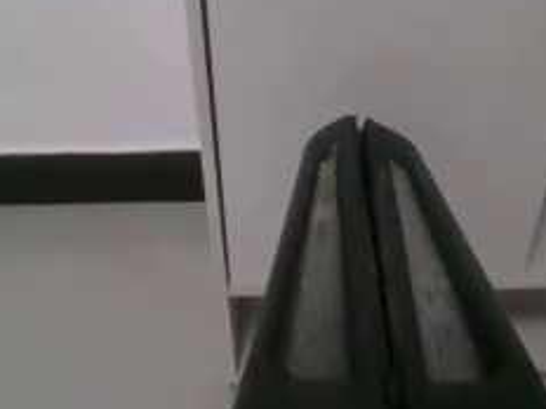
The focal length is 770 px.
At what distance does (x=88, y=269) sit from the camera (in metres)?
0.89

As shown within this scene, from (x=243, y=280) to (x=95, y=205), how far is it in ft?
1.22

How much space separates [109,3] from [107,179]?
230 millimetres

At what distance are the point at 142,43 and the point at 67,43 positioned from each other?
7.9 centimetres

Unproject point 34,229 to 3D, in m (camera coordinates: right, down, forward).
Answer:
(-0.284, 0.029, 0.931)

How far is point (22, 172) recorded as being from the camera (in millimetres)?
922

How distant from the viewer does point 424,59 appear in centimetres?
50.9

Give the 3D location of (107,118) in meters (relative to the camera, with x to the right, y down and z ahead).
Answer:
(-0.188, -0.099, 0.886)

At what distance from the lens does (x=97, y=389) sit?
781 mm

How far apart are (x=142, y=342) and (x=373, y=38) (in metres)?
0.46

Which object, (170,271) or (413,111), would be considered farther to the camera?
(170,271)

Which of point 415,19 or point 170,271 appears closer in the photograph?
point 415,19

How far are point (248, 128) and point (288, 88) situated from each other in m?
0.04

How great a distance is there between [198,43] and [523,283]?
371 mm

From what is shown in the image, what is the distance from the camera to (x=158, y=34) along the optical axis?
32.00 inches

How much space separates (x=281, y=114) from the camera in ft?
1.74

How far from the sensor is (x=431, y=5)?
18.95 inches

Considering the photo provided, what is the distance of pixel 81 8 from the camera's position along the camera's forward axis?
79.2 centimetres

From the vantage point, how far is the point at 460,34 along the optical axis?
1.628ft

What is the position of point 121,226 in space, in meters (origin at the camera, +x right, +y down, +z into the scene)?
(-0.180, 0.026, 0.932)
